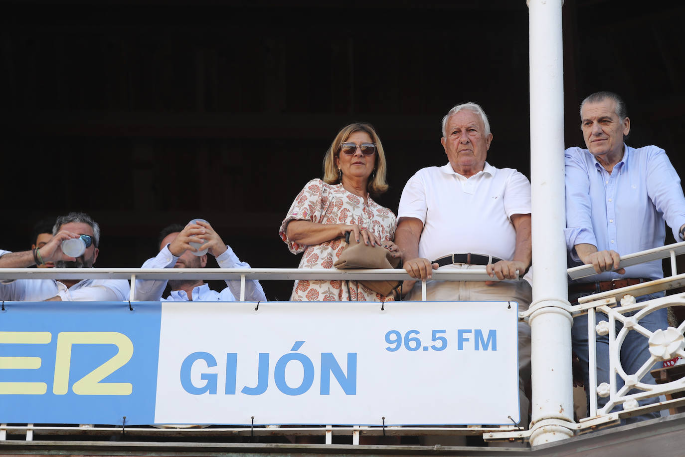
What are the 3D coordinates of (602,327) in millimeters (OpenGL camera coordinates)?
(1302, -492, -9734)

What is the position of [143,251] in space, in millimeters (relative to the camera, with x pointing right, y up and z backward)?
(-2386, -278, -23391)

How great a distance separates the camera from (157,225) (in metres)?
22.5

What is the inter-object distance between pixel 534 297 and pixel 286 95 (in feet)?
38.4

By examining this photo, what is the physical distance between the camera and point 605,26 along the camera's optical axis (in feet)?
69.4

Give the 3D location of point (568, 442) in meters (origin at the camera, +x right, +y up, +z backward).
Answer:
(1.06, -1.01, -9.16)

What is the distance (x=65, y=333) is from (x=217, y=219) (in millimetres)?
12113

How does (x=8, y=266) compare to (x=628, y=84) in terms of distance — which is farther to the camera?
(x=628, y=84)

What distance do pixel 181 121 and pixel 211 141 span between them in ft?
1.91

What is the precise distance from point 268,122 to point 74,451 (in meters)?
12.1

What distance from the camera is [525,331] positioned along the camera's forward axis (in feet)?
35.4

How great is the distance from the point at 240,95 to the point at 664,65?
15.4ft

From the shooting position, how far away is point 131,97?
2164 centimetres

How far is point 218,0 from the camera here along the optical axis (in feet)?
66.1

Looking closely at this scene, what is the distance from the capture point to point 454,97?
21891 mm

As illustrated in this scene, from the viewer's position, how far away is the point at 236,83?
21.7 m

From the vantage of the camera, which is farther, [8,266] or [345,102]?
[345,102]

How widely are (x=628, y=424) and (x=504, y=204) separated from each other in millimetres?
2707

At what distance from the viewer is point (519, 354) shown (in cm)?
1068

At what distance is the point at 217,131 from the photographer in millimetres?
21828

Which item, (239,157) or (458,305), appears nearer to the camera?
(458,305)
